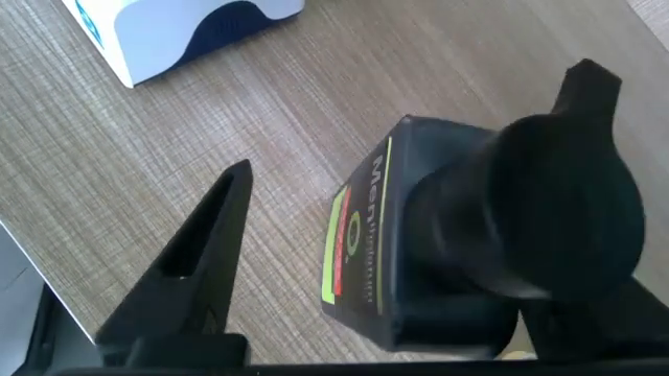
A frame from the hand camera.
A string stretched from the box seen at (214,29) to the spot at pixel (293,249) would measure 11.2 cm.
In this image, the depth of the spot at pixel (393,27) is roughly 22.1 cm.
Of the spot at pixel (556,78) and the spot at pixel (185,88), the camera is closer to the spot at pixel (185,88).
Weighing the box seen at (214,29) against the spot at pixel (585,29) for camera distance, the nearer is the box seen at (214,29).
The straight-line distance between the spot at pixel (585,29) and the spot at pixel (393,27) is 17.1 cm.
